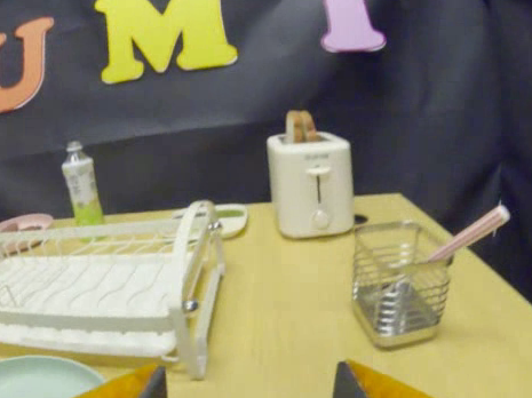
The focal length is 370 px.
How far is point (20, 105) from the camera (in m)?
0.784
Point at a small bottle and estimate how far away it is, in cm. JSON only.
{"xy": [79, 184], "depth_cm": 62.0}
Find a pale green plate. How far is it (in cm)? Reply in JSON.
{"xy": [0, 395], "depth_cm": 24.0}
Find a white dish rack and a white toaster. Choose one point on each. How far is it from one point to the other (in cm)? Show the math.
White dish rack: pixel (73, 287), depth ≈ 44.5 cm
White toaster: pixel (311, 184), depth ≈ 55.0 cm
Offset across the image ≈ 36.8 cm
Depth offset = 55.0 − 44.5 = 10.5 cm
Distance = √(offset across the image² + depth offset²) = √(36.8² + 10.5²) = 38.3 cm
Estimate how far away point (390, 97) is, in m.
0.814
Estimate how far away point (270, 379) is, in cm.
28.7
